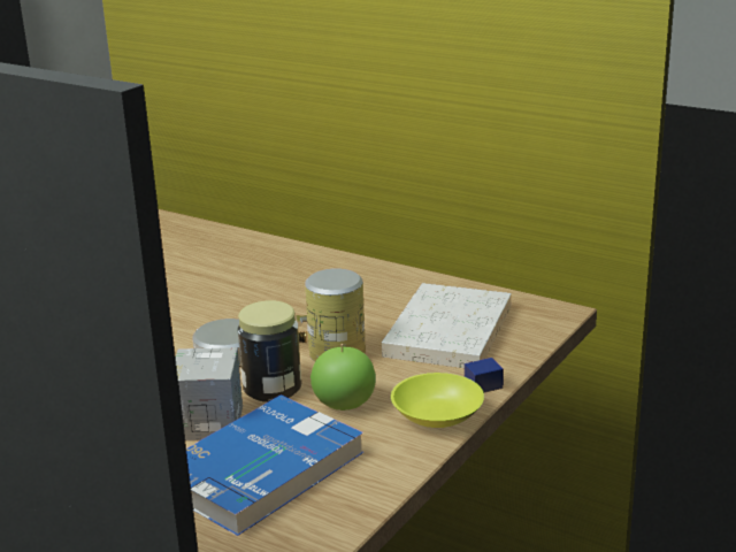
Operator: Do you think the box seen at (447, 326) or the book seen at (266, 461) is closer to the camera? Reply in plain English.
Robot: the book
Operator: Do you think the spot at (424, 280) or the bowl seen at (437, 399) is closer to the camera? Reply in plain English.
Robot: the bowl seen at (437, 399)
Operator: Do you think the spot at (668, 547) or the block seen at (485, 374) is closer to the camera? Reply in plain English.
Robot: the block seen at (485, 374)
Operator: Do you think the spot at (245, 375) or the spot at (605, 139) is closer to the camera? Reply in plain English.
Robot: the spot at (245, 375)
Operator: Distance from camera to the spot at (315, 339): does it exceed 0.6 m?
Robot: Yes.
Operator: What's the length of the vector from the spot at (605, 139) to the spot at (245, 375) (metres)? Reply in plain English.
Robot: Around 0.67 m, point to point.
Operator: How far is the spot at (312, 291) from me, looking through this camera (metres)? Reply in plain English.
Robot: Roughly 1.38 m from the viewpoint.
